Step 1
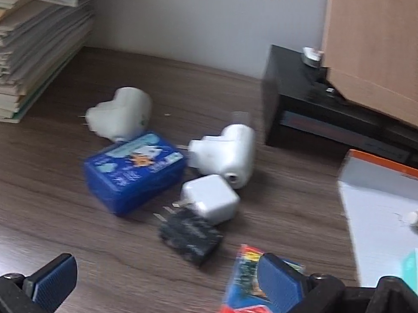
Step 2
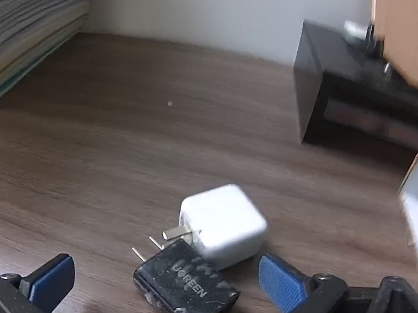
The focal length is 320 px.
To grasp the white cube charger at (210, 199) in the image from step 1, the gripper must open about 56 millimetres.
